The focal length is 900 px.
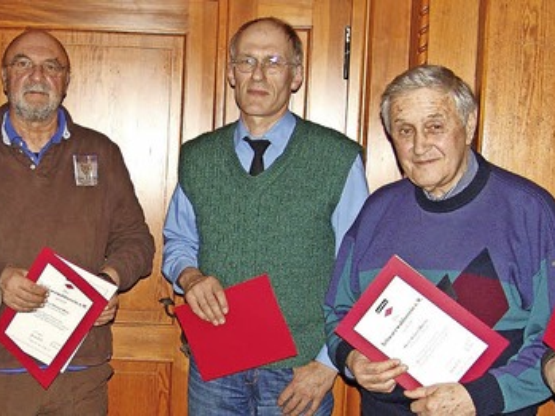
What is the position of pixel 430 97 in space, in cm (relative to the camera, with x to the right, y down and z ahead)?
(41, -30, 247)

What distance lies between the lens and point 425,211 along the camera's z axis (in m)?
2.54

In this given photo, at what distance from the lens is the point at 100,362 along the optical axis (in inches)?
123

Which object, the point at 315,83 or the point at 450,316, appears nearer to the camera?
the point at 450,316

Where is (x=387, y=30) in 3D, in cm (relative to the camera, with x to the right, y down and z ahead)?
(43, -70, 356)

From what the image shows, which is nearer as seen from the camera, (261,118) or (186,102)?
(261,118)

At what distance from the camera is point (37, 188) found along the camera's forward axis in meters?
3.03

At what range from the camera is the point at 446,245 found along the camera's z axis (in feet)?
8.10

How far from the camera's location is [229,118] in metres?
3.66

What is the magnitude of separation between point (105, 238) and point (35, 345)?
454mm

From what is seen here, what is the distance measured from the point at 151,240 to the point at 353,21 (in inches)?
47.2

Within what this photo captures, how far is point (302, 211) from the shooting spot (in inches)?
117

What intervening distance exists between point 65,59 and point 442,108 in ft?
4.80

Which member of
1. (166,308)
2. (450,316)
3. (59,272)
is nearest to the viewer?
(450,316)

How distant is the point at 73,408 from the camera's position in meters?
3.03

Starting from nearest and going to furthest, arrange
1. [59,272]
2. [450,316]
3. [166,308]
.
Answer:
[450,316] < [59,272] < [166,308]

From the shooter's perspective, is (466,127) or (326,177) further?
(326,177)

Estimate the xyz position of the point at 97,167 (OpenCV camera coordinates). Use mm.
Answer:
(-637, -144, 3169)

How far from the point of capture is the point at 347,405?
371 centimetres

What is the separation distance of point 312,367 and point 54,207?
1.02 meters

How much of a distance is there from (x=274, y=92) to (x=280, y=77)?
0.20ft

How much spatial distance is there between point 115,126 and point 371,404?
1.67 metres

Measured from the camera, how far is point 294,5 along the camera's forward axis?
3.64 m
